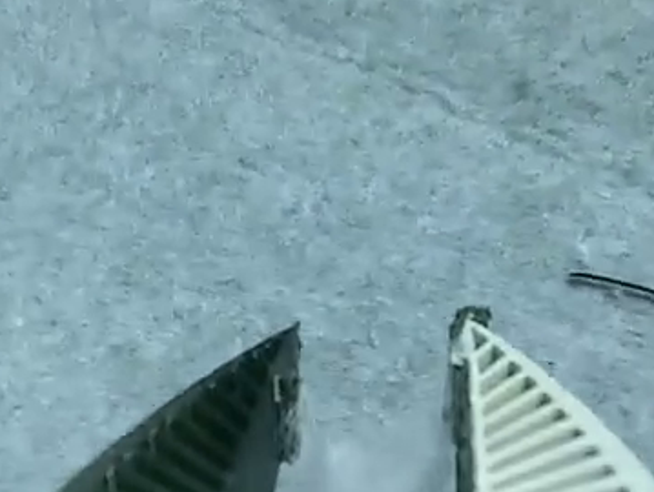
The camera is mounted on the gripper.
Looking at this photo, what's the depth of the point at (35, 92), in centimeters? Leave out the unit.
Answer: 32.0
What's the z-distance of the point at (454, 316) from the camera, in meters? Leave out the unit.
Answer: 0.257
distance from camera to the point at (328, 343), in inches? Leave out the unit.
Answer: 10.5
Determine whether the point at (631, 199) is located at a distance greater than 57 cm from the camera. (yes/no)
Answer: No
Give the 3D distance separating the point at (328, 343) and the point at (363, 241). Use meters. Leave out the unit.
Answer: 0.035
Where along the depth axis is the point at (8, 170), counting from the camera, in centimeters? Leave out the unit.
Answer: 31.8
